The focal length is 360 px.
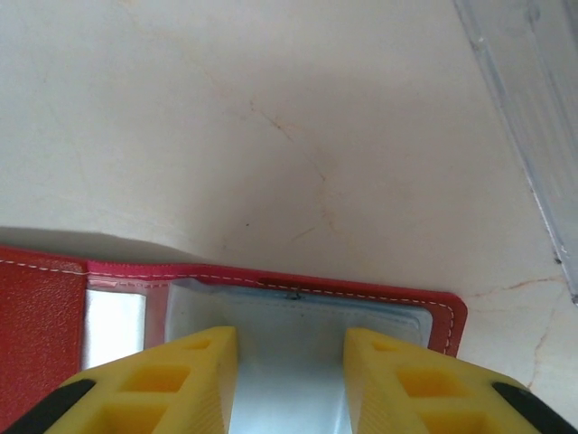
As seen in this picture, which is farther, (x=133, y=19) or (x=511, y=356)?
(x=511, y=356)

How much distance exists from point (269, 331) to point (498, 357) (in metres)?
0.068

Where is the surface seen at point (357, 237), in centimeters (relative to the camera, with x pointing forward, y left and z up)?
(9.3, -1.8, -0.5)

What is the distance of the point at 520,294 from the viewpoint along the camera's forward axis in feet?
0.319

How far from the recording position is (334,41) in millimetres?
81

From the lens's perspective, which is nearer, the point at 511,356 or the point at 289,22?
the point at 289,22

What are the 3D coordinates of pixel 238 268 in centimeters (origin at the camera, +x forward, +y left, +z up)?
(9.4, 1.3, -1.4)

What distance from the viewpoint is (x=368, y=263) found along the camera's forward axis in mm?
94

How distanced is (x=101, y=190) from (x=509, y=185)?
4.08 inches

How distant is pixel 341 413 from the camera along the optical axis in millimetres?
96

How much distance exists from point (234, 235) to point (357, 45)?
55 mm

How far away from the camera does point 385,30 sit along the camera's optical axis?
0.266 ft

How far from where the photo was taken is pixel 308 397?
0.312ft

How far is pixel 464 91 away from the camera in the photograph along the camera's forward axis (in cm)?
8.5

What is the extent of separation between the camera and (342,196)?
0.090m

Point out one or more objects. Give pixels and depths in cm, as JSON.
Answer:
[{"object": "pale card", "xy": [298, 303], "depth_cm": 9.2}]

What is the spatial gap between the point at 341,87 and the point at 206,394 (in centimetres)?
7.2
